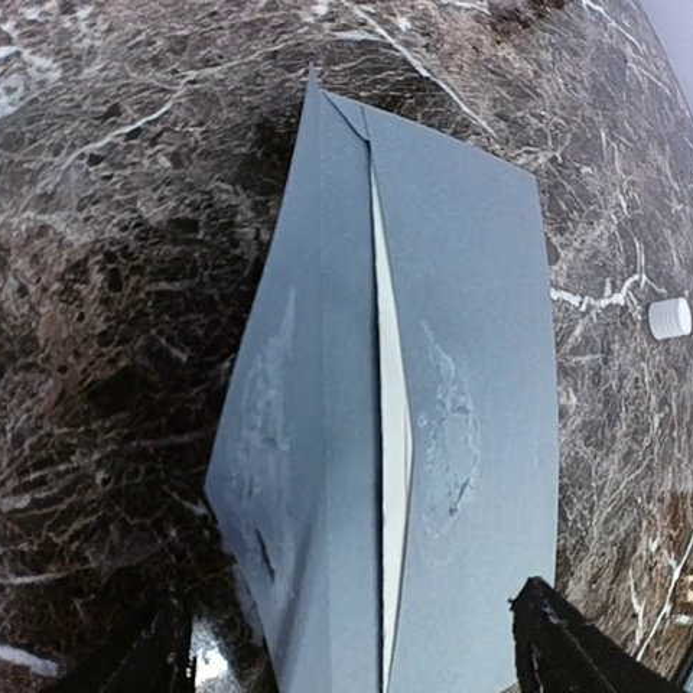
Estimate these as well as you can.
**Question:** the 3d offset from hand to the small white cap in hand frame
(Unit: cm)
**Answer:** The end effector reaches the small white cap with its fingertips after moving 19.6 cm to the right, 0.0 cm up and 18.1 cm forward.

